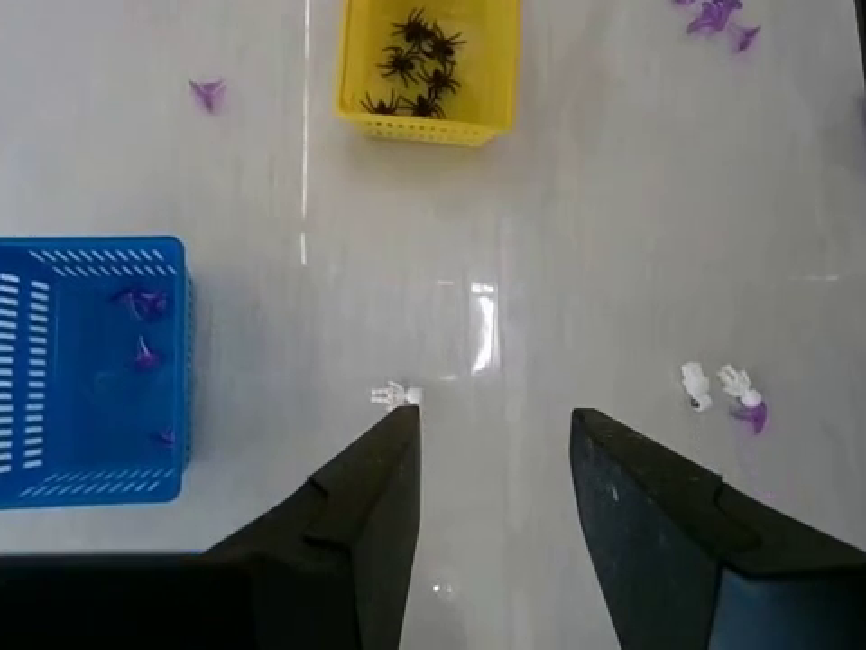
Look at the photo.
the blue basket at 82,405 L/R of the gripper:
left
three-part TCP move to the tiny purple trinket at 206,89:
left 17.9 cm; up 7.5 cm; forward 34.4 cm
vertical TCP jog to the yellow basket at 482,65 in wrist frame:
up 9.2 cm
gripper advance needed to reach the yellow basket at 482,65:
36.7 cm
the blue basket at 82,405 distance to camera:
37.6 cm
